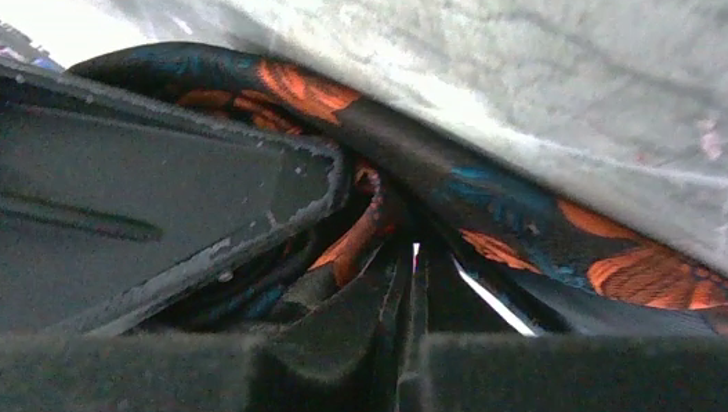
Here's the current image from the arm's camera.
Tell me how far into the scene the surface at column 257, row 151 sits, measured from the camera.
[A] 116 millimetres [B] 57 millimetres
A

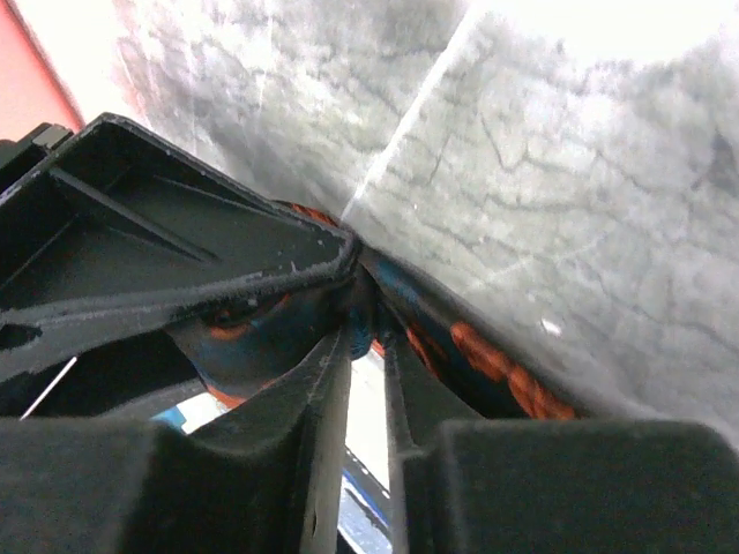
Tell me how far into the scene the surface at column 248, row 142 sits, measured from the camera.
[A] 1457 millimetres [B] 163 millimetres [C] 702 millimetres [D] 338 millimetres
B

